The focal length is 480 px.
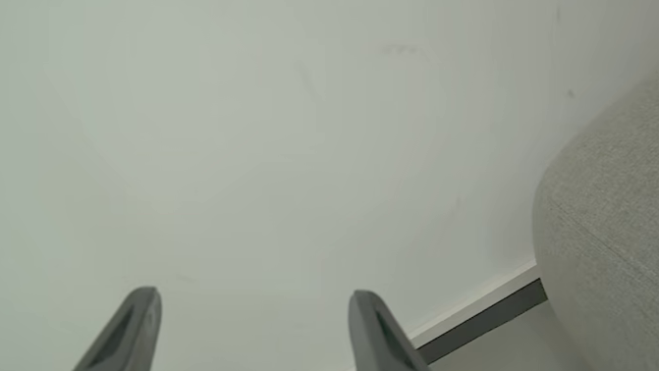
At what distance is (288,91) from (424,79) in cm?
16.6

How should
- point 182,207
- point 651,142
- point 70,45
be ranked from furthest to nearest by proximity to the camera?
point 182,207 > point 70,45 > point 651,142

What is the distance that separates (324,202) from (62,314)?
0.46 metres

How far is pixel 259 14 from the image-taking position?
595 millimetres

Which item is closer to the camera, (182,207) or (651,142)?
(651,142)

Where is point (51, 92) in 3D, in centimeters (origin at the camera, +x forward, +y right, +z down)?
(60.4, -35.7, -12.2)

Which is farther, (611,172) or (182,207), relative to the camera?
(182,207)

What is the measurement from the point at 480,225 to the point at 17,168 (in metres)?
0.65

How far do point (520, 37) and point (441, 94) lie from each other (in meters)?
0.10

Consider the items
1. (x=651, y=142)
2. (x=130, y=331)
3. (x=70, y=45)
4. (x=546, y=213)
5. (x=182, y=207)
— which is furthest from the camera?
(x=182, y=207)

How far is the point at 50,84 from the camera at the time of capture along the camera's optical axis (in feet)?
1.97

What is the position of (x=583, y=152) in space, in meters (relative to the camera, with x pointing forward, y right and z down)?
(0.397, 0.190, -0.023)

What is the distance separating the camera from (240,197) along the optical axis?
66.9 cm

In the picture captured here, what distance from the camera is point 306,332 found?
75.4 cm

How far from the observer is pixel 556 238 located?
390mm

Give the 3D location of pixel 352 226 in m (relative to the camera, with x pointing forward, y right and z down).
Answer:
(0.695, 0.031, 0.058)

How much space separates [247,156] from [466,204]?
12.00 inches

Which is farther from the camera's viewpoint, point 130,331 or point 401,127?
point 401,127

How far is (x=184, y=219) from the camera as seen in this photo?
2.206ft

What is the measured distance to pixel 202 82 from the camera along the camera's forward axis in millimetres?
615

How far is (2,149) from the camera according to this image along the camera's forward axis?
0.62m

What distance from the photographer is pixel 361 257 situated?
0.71m

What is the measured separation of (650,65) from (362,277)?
43.6cm
